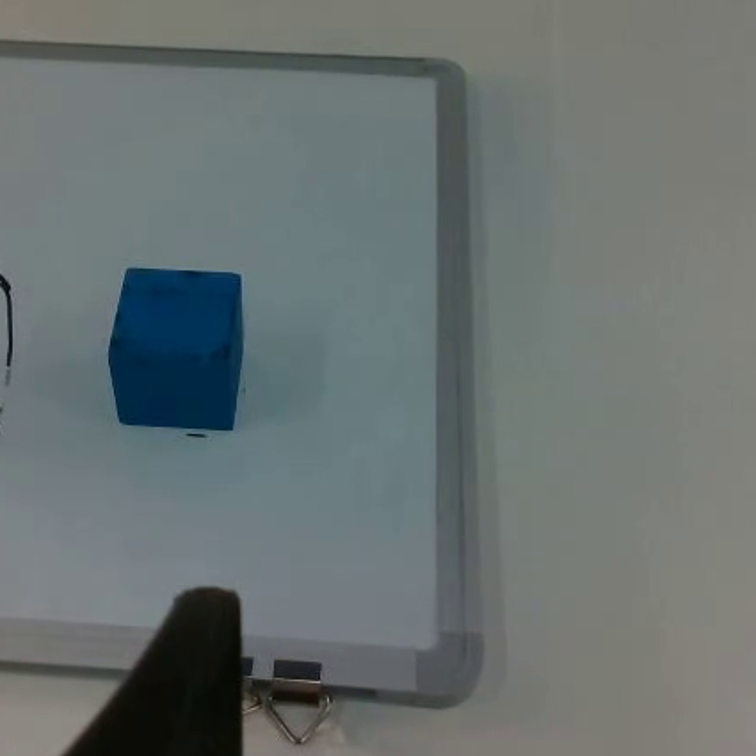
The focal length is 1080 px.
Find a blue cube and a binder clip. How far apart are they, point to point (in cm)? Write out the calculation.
Blue cube: at (178, 349), depth ~ 43.1 cm
Binder clip: at (296, 698), depth ~ 39.4 cm
Offset across the image ~ 13.5 cm
Depth offset = 43.1 - 39.4 = 3.7 cm
Total distance = sqrt(offset across the image**2 + depth offset**2) = sqrt(13.5**2 + 3.7**2) = 14.0 cm
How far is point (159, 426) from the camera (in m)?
0.47
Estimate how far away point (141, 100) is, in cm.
61.2
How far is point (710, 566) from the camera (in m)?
0.43
